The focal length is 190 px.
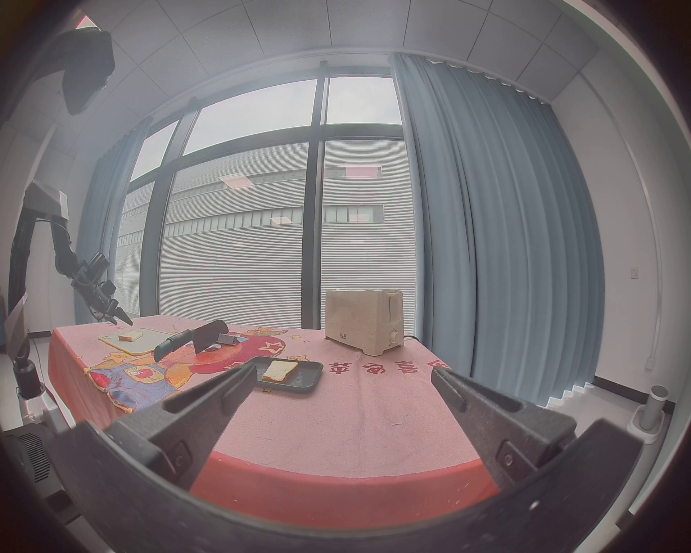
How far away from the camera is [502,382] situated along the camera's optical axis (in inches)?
31.52

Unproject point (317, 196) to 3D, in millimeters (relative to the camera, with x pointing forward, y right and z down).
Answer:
(1037, -153, -469)

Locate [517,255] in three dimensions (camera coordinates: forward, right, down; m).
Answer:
(0.820, 0.976, -0.123)

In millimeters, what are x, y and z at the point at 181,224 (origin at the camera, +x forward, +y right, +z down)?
(1207, -1315, -426)

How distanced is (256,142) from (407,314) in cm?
157.0

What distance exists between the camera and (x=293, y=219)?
111.3cm

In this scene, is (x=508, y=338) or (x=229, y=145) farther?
(x=229, y=145)

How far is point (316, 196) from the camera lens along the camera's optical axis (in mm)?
1030

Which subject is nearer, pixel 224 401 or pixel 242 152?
pixel 224 401

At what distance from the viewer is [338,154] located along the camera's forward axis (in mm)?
1095

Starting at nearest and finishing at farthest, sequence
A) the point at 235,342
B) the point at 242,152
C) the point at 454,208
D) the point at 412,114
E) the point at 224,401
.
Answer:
the point at 224,401
the point at 235,342
the point at 454,208
the point at 412,114
the point at 242,152

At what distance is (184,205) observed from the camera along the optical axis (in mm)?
1213

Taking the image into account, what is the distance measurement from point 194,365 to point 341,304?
0.40 metres

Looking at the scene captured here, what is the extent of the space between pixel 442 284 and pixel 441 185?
0.47 meters

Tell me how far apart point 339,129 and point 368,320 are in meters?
1.28

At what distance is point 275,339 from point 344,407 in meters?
0.39

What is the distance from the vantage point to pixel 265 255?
112.1 cm

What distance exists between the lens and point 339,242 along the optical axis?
1065 mm

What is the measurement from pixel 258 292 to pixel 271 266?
7.37 inches

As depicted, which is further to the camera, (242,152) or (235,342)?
(242,152)

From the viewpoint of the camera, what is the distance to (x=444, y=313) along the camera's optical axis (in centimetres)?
78.6

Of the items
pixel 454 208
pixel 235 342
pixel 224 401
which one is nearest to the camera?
pixel 224 401

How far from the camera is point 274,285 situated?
110.8cm
